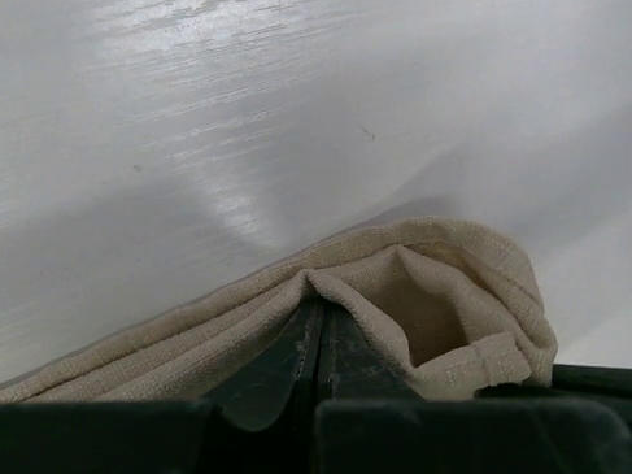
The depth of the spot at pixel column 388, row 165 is 0.149 m.
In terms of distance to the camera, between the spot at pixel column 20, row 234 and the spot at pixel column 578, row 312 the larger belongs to the spot at pixel column 578, row 312.
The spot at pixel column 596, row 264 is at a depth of 0.215 m.
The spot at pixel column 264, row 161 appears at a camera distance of 0.132 m.
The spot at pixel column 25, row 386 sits 0.120 m from the camera.
